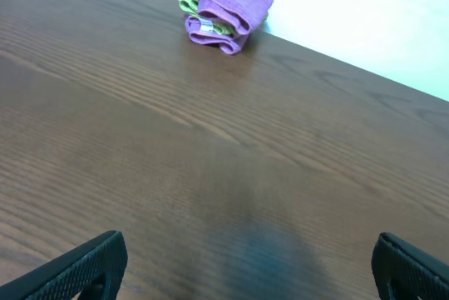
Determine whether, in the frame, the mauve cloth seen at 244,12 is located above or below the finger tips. In the frame, the mauve cloth seen at 244,12 is above the finger tips.
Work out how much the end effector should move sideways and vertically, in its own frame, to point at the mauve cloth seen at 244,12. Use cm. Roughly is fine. It's 1 centimetre left and 8 centimetres up in the gripper's frame.
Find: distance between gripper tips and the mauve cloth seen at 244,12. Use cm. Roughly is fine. I estimate 40 centimetres.
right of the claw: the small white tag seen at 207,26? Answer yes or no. No.
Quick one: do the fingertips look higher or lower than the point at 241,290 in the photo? The fingertips are higher in the photo.
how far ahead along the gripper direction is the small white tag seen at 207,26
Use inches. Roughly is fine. 16 inches more.
